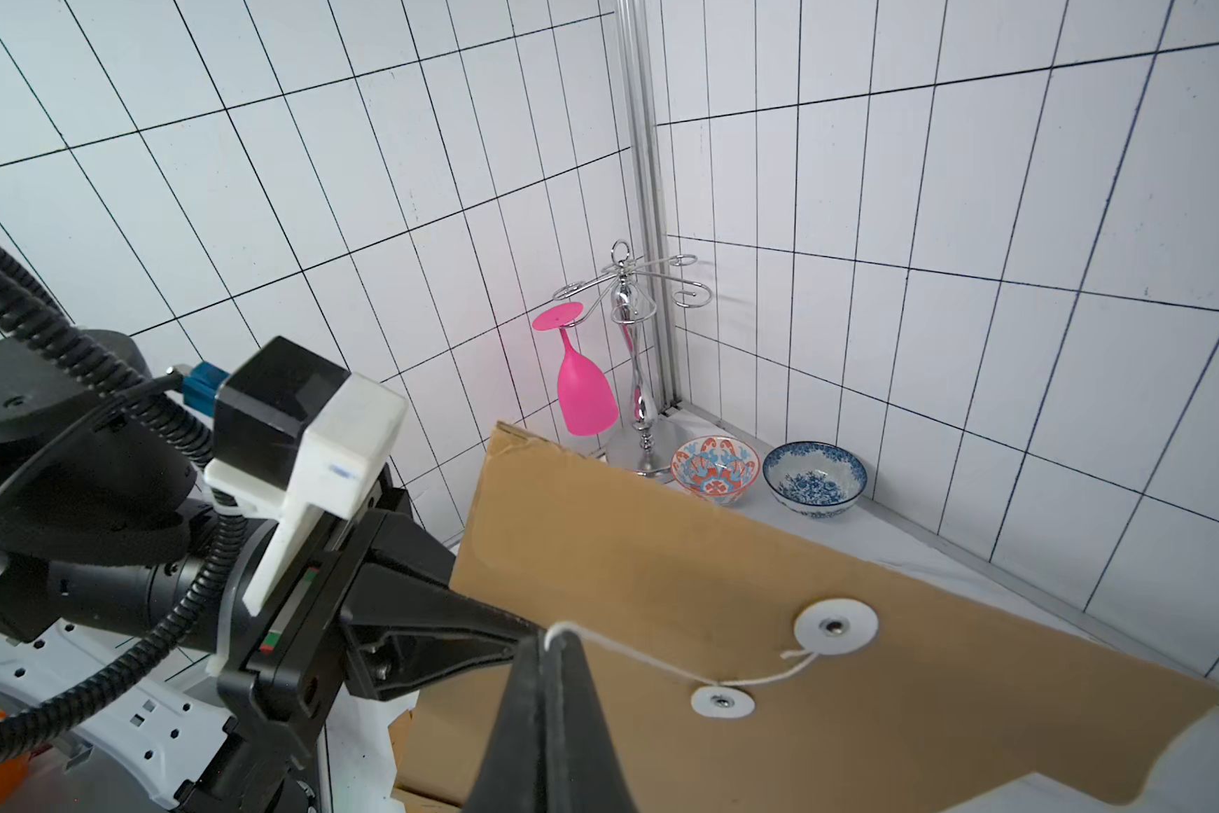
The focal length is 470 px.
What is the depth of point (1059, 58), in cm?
34.5
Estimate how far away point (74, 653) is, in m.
0.369
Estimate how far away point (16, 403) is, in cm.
15.8
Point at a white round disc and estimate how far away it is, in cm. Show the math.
Position in the image: (722, 702)
Opposite edges: (691, 700), (754, 704)
Apparent span = sqrt((754 - 691)^2 + (704 - 700)^2) = 63 px
Real span: about 2.4 cm
Distance = focal length * real span / apparent span = 470 * 2.4 / 63 = 17.9 cm
